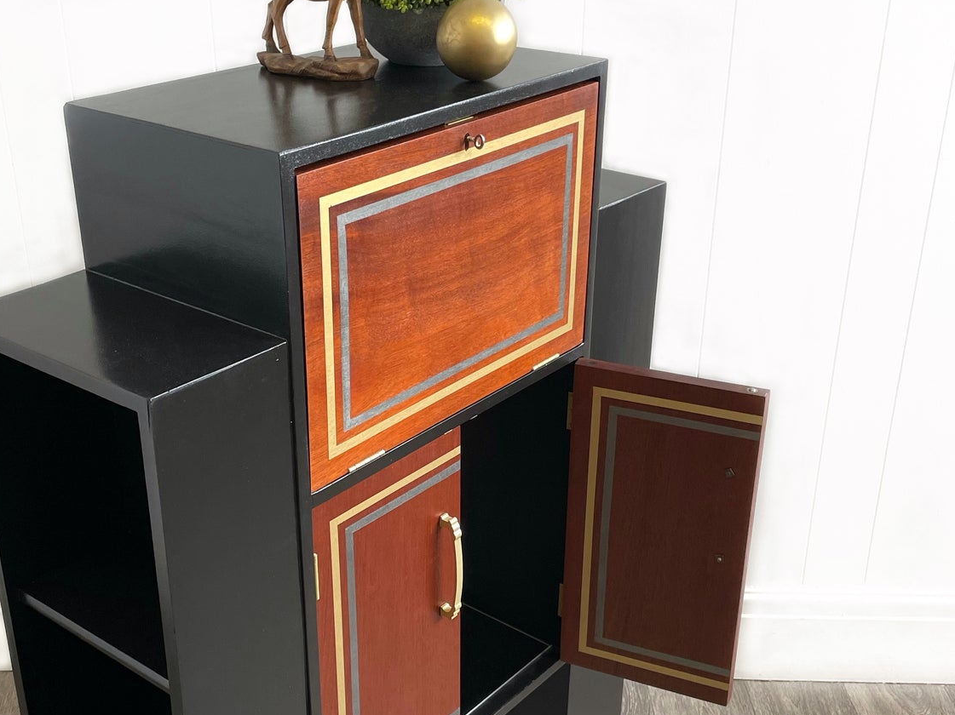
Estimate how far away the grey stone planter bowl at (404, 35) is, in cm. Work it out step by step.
Opposite edges: (362, 9), (446, 9)
Actual span ≈ 10.3 cm
Span in pixels = 446 - 362 = 84 px
Focal length ≈ 1170 px
Depth = focal length × actual span / span in pixels = 1170 × 10.3 / 84 = 143.5 cm
